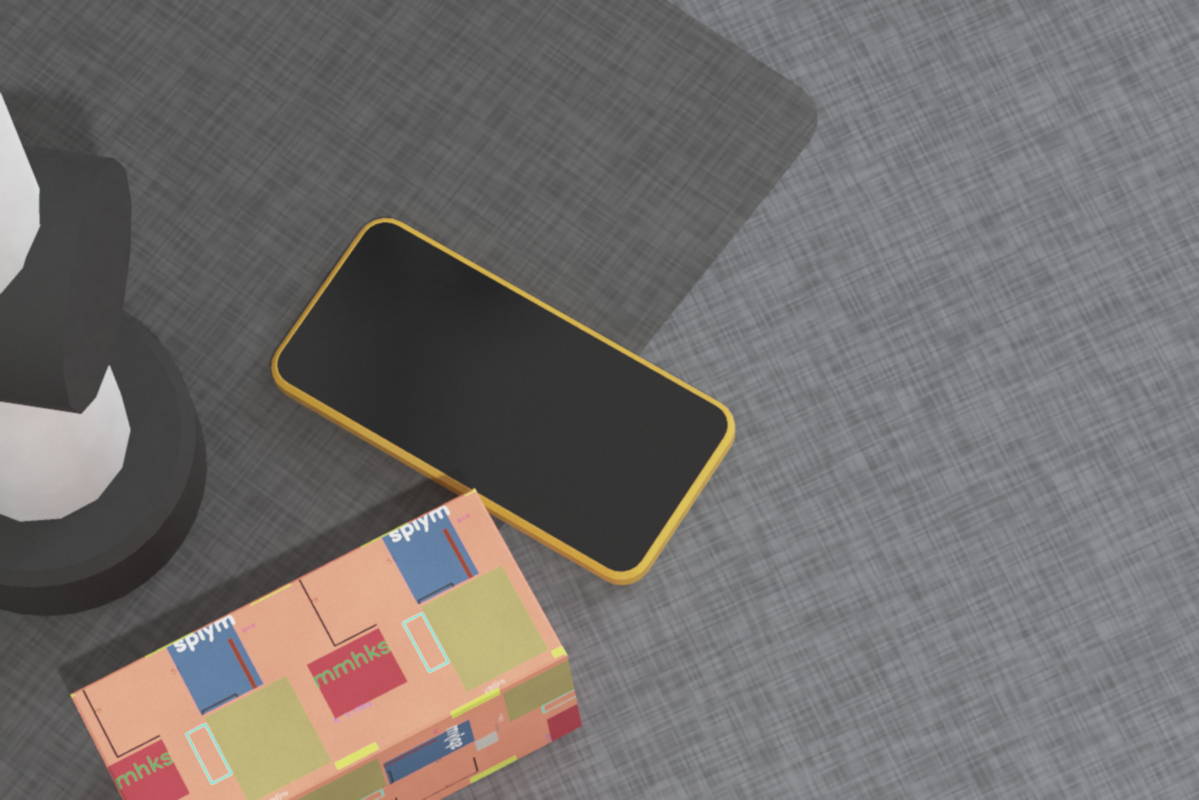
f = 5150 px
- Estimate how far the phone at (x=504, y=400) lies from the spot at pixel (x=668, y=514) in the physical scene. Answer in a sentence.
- The vector from the spot at pixel (x=668, y=514) to the phone at (x=504, y=400) has a length of 7 centimetres.
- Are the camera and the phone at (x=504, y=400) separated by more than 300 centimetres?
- No.
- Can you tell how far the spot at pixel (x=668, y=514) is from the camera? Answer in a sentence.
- The estimated depth of the spot at pixel (x=668, y=514) from the camera is 163 centimetres.
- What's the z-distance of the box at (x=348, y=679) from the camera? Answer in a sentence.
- In camera coordinates, the box at (x=348, y=679) has a depth of 155 centimetres.
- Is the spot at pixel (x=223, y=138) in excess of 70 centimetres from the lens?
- Yes.
